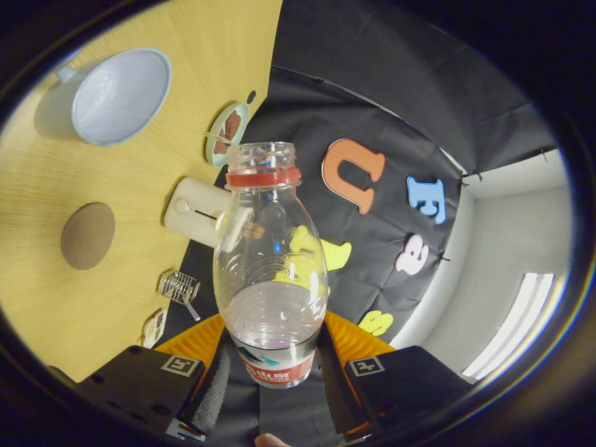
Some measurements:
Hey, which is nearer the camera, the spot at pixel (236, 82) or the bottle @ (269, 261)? the bottle @ (269, 261)
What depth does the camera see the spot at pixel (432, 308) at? about 48.3in
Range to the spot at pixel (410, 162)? about 39.0in
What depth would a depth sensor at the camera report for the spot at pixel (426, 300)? about 46.7in
